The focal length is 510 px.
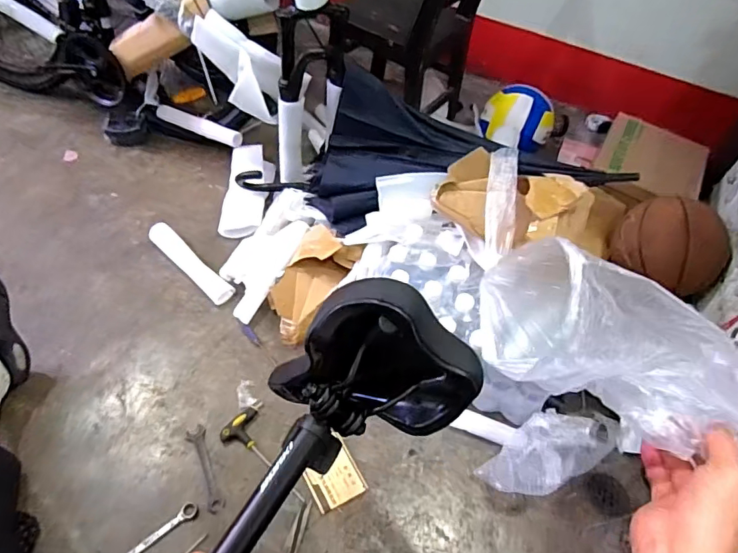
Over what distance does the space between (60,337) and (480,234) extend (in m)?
0.861

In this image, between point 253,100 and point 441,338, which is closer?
point 441,338

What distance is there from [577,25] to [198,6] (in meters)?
1.135

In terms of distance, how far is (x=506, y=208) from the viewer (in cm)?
90.1

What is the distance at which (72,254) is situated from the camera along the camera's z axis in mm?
1172

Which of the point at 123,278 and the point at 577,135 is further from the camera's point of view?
the point at 577,135

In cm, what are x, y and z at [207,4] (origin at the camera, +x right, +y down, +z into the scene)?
(-34.6, -58.0, 108.0)

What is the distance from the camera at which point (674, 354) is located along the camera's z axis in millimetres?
465

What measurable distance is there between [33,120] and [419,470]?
1.396 m

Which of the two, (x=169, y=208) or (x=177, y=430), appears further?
(x=169, y=208)

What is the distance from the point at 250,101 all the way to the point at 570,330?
3.016 ft

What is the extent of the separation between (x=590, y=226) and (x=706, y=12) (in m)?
0.632

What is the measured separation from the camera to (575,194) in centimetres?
86.8

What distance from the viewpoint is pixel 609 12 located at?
1.510 m

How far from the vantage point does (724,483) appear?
14.72 inches

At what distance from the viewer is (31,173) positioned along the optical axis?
1289 mm

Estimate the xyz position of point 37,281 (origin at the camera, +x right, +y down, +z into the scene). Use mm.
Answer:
(-740, 12, 1108)

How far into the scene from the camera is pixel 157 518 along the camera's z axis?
0.831m

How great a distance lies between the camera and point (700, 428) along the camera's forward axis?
0.438 m

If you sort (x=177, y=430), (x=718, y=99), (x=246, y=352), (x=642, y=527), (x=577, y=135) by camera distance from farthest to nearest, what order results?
(x=577, y=135), (x=718, y=99), (x=246, y=352), (x=177, y=430), (x=642, y=527)

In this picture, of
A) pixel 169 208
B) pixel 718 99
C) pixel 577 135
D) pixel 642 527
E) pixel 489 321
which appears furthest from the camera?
pixel 577 135

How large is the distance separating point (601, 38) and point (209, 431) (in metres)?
1.553

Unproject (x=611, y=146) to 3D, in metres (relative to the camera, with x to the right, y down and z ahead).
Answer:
(0.694, -0.373, 1.477)
